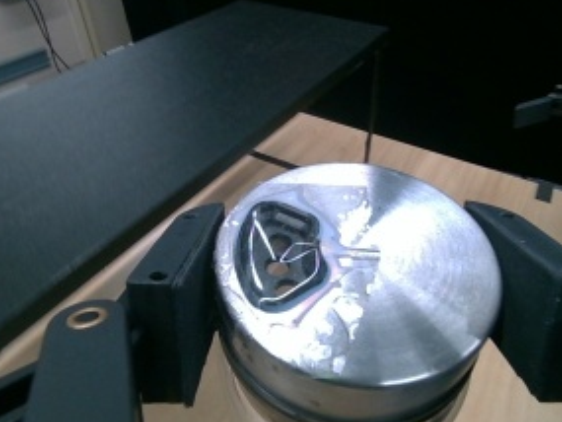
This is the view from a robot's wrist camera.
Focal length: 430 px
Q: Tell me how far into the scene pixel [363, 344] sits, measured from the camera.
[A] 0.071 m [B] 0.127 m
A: A
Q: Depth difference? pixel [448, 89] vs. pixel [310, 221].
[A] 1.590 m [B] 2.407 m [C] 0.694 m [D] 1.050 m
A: D
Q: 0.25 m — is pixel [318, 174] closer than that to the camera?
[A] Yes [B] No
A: A
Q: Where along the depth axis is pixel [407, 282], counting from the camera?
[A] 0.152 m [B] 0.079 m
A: B
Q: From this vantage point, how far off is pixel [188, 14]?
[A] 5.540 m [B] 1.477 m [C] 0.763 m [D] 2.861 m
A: B
